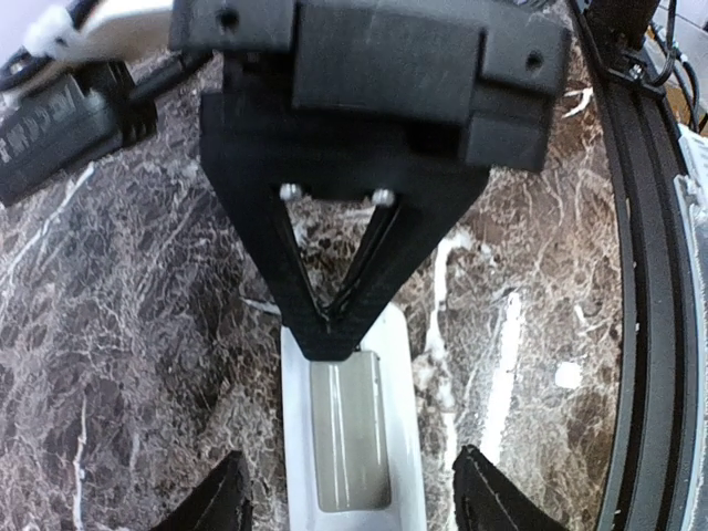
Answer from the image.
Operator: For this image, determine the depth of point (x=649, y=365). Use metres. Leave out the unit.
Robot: 0.141
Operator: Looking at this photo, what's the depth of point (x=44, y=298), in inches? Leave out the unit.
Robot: 6.7
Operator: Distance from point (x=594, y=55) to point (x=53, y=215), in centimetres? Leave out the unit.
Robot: 43.2
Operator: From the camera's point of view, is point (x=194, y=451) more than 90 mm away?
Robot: yes
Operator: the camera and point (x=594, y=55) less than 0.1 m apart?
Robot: no
